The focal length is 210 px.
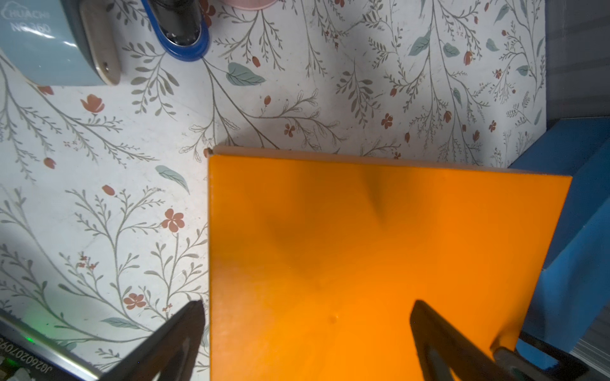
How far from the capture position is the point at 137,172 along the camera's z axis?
0.569 ft

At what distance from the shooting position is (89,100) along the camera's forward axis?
0.503 ft

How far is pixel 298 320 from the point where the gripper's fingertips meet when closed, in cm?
3.6

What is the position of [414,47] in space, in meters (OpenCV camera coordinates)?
(0.129, -0.157, 0.250)

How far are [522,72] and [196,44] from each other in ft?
1.523

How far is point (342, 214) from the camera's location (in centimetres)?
12.1

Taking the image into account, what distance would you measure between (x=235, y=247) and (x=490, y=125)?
41.6 centimetres

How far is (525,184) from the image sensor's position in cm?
17.7

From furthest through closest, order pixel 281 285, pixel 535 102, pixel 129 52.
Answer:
pixel 535 102
pixel 129 52
pixel 281 285

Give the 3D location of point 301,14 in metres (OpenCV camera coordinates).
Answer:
(-0.002, -0.151, 0.196)

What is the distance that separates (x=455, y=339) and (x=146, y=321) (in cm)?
24.6

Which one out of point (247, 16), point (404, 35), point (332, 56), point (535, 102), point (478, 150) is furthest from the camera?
point (535, 102)

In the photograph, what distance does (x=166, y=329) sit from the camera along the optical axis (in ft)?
0.246

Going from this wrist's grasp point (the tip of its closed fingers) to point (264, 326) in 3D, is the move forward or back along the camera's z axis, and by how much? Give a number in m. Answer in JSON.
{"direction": "forward", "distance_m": 0.022}

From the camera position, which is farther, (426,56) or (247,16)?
(426,56)

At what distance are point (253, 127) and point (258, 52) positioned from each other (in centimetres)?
6.0

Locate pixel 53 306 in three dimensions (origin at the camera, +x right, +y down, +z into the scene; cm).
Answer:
(-20.1, 8.7, 17.1)

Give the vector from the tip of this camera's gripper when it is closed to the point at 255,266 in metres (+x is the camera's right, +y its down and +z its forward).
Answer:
(-0.025, -0.014, 0.014)

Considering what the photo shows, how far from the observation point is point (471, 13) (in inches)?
10.67

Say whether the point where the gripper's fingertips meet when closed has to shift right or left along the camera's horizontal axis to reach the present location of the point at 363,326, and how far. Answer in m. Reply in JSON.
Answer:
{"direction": "right", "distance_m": 0.040}

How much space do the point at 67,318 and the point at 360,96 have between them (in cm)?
33.0

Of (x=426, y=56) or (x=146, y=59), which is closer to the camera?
(x=146, y=59)

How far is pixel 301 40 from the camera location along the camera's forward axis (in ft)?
0.656

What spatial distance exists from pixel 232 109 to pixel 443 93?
0.269 m

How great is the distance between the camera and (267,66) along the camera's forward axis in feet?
0.636

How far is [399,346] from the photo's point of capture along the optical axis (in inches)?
6.41
